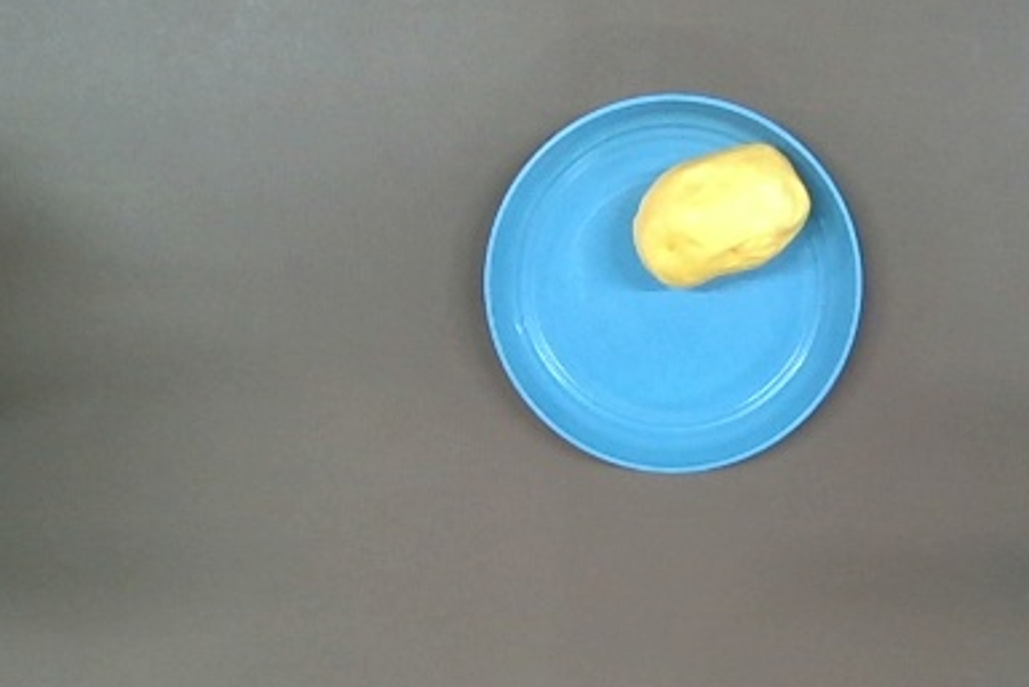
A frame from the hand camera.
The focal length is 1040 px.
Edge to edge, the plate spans 20.0 cm.
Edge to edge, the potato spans 5.9 cm.
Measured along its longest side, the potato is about 8.9 cm.
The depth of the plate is 56.6 cm.
